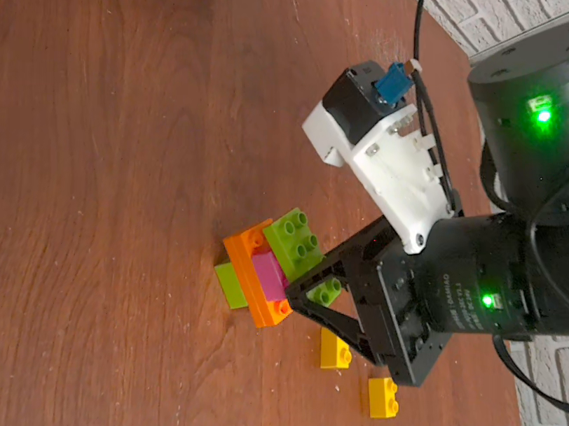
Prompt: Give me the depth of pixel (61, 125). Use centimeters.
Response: 30.2 centimeters.

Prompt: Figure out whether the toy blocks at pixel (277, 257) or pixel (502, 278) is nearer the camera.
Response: The nearer one is pixel (502, 278).

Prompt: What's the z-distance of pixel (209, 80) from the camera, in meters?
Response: 0.386 meters from the camera.

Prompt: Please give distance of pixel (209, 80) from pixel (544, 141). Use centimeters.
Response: They're about 27.5 centimeters apart.

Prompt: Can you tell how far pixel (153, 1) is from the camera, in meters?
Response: Approximately 0.367 meters.

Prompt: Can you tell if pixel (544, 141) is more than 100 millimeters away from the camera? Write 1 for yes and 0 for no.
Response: 1

